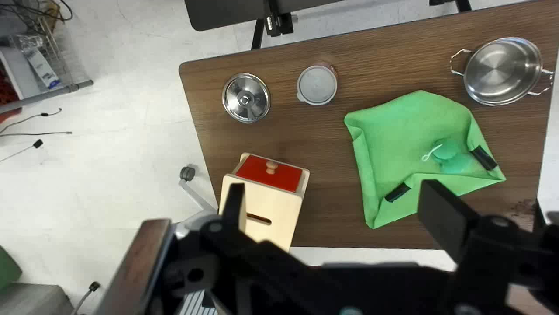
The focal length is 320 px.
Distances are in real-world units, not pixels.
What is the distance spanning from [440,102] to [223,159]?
17.61 inches

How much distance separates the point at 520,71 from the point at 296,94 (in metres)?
0.36

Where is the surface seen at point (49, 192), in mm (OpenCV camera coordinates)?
(-1494, 216, 2076)

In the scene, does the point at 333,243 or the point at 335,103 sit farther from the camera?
the point at 333,243

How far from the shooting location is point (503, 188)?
0.58 meters

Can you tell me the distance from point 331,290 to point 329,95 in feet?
1.65

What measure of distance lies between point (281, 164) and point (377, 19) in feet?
2.56

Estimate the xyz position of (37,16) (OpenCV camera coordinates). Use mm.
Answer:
(-1078, -633, 1425)

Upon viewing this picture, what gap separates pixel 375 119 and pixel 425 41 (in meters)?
0.15

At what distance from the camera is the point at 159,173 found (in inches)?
69.71

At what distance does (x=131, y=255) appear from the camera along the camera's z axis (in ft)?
0.32

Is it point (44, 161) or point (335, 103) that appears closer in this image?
point (335, 103)

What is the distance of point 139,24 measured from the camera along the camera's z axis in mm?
1429

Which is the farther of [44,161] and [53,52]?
[44,161]

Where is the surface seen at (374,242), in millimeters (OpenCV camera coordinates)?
(208, 183, 703)

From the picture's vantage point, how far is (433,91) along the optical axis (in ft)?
1.79

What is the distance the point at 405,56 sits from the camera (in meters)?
0.54

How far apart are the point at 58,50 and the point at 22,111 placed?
55.1 cm

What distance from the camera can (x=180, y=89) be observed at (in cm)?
151.6

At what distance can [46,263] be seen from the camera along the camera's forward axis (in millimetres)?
2417

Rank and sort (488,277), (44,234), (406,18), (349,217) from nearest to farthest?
1. (488,277)
2. (349,217)
3. (406,18)
4. (44,234)

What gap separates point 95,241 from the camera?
216.8 cm

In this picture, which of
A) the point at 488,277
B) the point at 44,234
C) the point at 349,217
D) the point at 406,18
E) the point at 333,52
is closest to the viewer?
the point at 488,277
